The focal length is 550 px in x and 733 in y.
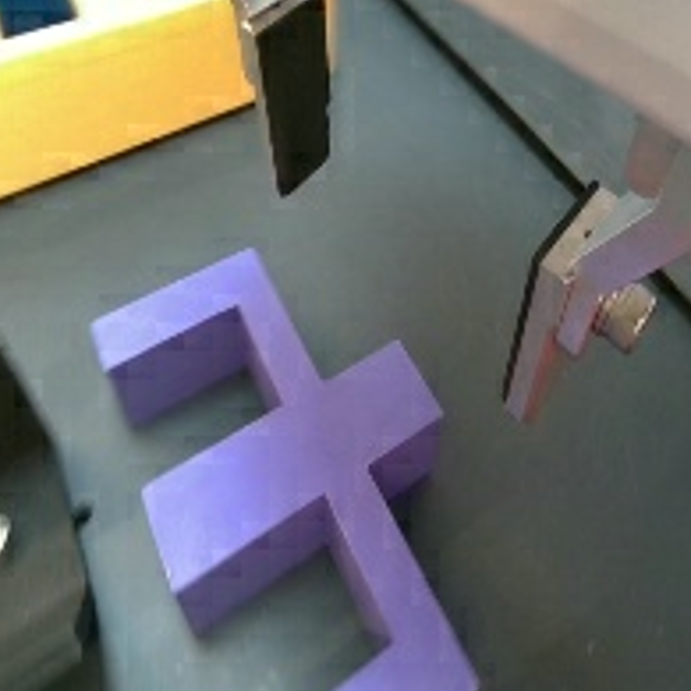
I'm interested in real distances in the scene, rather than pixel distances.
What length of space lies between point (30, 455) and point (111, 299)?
0.228 feet

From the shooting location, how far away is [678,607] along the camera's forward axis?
7.56 inches

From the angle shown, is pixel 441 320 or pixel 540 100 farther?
pixel 540 100

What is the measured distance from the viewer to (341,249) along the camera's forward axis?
281 millimetres

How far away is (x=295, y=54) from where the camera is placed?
15.6 centimetres

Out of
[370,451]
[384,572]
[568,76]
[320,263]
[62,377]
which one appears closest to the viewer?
[384,572]

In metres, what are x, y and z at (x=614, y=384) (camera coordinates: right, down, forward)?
(0.121, 0.013, 0.242)

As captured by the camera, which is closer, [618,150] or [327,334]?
[327,334]

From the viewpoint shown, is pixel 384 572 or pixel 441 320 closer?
pixel 384 572

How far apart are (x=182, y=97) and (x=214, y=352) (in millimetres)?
138

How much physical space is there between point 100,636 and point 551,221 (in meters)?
0.253

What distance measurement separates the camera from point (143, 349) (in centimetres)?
21.0

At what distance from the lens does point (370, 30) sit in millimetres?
388

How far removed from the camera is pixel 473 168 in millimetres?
315

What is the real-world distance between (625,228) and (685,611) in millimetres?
148

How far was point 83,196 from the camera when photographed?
11.73 inches

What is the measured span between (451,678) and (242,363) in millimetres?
134

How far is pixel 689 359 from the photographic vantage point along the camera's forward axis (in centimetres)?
24.9

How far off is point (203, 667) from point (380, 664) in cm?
6.5

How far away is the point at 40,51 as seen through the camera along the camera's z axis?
0.873 feet

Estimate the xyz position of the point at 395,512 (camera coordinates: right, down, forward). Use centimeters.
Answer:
(1.9, 4.8, 21.1)

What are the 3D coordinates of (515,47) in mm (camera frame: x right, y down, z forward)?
(102, -134, 331)

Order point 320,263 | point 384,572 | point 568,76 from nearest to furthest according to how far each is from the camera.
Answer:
1. point 384,572
2. point 320,263
3. point 568,76
